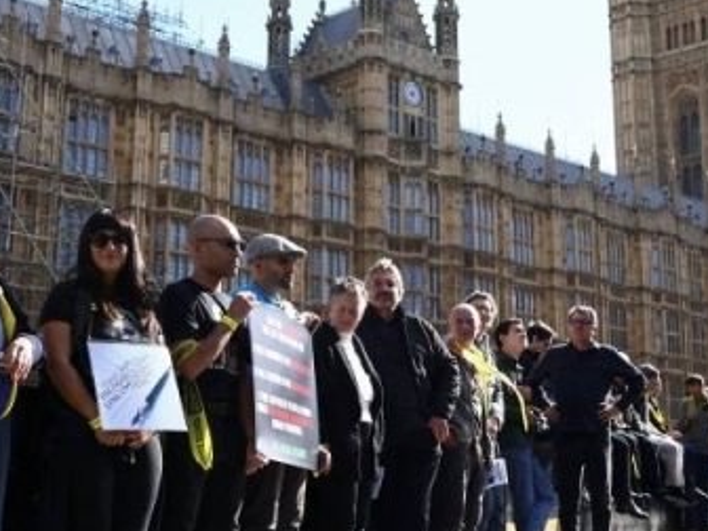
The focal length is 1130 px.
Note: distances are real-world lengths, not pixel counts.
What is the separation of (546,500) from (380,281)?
3078 mm

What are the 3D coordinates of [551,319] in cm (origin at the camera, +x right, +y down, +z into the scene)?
(733, 197, 4236)

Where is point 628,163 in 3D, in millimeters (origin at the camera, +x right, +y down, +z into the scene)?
(16077, -6010, 66101)

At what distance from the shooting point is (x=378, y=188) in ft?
116

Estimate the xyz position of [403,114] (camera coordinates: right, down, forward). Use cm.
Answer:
(164, -501, 3724)

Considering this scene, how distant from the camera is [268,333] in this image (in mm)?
5375

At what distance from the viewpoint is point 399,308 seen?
714 centimetres

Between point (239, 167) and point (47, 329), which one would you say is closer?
point (47, 329)

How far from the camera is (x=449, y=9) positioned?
1559 inches

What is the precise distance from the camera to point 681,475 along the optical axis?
43.5 ft

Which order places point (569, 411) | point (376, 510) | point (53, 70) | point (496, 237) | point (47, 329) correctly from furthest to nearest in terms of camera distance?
point (496, 237) > point (53, 70) > point (569, 411) > point (376, 510) > point (47, 329)

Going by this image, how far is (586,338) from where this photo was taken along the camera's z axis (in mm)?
8707

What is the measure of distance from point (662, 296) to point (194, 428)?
45.6 m

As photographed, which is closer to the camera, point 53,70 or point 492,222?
point 53,70

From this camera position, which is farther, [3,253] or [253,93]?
[253,93]

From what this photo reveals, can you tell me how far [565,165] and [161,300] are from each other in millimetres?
47395

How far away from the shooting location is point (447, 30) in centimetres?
3945

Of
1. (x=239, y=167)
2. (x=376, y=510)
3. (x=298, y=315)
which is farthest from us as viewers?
(x=239, y=167)

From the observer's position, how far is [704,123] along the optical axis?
64.0 metres

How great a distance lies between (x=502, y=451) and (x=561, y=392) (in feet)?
2.19

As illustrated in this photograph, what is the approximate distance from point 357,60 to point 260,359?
105 ft

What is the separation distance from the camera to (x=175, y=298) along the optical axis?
5.16m

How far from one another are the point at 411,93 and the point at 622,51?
33.3 meters
